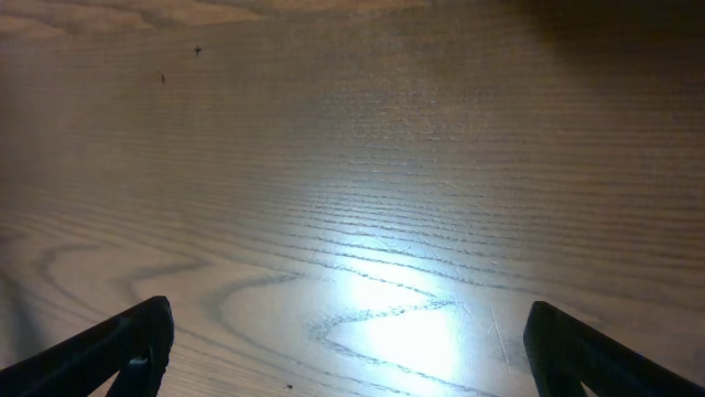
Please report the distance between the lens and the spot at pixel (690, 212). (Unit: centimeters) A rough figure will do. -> 19 cm
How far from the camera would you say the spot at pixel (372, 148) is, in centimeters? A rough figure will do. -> 23 cm
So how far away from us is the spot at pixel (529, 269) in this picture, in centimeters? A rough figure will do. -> 22 cm
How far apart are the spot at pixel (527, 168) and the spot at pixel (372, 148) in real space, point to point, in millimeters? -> 92 mm
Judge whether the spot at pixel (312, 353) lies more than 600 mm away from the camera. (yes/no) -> no
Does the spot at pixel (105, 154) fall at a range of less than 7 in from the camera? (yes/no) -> no
